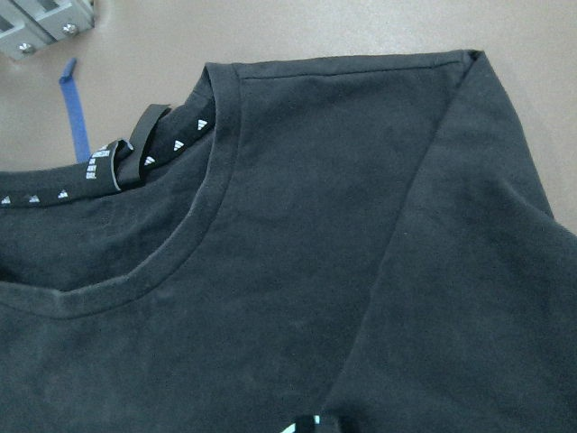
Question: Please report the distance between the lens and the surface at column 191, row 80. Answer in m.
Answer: The camera is 0.264 m from the surface at column 191, row 80.

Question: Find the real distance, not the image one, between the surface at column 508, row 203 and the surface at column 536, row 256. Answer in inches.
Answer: Straight line: 1.1 in.

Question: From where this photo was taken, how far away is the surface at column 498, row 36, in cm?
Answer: It's 23.6 cm away.

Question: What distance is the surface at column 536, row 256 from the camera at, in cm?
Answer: Looks like 18.8 cm.

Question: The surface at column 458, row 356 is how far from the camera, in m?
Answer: Roughly 0.193 m from the viewpoint.

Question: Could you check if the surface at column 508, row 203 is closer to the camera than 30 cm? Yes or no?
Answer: Yes

